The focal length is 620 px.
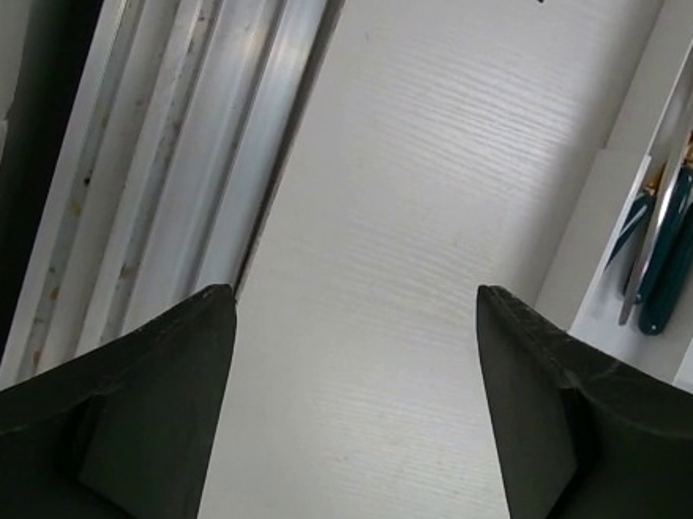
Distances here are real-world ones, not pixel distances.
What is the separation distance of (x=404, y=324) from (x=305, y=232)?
7.7 centimetres

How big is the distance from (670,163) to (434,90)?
0.14 metres

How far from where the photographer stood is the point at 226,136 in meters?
0.32

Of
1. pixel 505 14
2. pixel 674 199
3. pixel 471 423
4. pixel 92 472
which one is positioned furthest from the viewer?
pixel 471 423

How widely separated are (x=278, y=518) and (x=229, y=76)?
9.73 inches

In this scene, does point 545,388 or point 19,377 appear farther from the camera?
point 19,377

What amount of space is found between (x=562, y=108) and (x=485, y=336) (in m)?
0.23

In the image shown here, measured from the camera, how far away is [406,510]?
37.6 centimetres

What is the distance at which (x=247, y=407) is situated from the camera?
0.34 m

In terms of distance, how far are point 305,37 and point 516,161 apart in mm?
132

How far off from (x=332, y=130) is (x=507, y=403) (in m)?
0.22

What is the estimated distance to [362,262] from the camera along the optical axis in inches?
13.16

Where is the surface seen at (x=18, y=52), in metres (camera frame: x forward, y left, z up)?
(0.323, 0.171, 0.108)

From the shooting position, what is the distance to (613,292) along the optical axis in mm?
358

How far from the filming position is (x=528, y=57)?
1.061 ft

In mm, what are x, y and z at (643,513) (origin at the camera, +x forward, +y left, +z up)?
(60, -29, -25)

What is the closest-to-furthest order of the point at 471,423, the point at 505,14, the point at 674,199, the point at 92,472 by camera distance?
the point at 92,472
the point at 505,14
the point at 674,199
the point at 471,423

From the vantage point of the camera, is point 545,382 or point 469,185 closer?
point 545,382

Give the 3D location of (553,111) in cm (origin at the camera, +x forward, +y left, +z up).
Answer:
(33.2, -11.4, 8.2)

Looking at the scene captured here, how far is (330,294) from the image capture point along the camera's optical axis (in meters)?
0.34

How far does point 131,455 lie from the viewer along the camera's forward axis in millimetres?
95

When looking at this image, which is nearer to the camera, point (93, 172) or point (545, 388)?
point (545, 388)

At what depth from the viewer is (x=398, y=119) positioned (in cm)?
31.9
